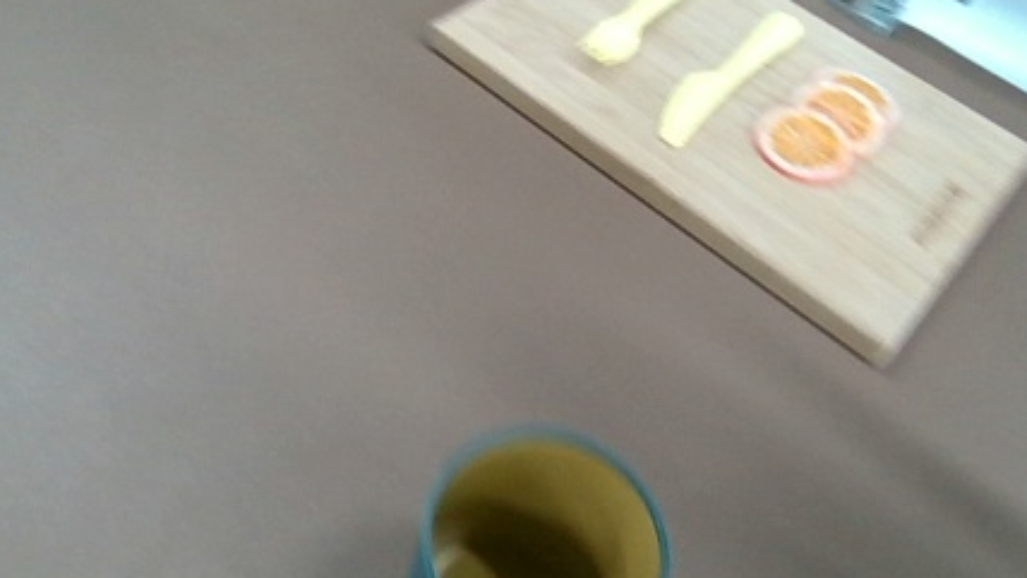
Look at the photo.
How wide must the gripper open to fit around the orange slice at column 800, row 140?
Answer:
0.056 meters or so.
